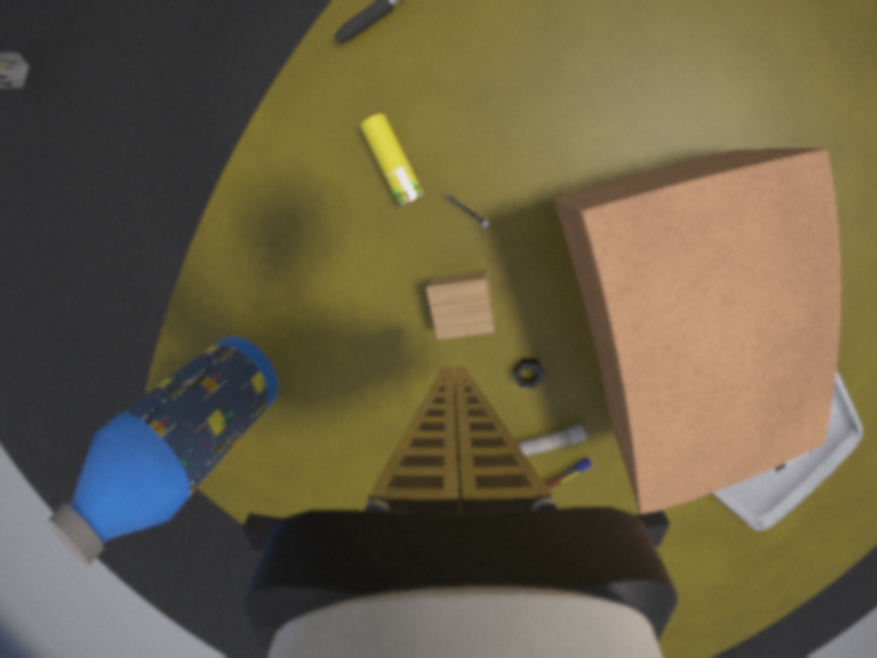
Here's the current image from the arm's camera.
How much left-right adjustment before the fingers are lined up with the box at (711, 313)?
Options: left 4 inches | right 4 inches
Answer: right 4 inches
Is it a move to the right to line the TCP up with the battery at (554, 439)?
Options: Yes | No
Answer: Yes
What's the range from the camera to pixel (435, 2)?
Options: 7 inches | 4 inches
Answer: 7 inches
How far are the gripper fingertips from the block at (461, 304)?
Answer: 2 inches
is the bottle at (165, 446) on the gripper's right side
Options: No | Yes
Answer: No
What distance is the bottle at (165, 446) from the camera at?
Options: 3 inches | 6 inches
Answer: 6 inches
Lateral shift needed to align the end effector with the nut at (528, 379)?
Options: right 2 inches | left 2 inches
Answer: right 2 inches
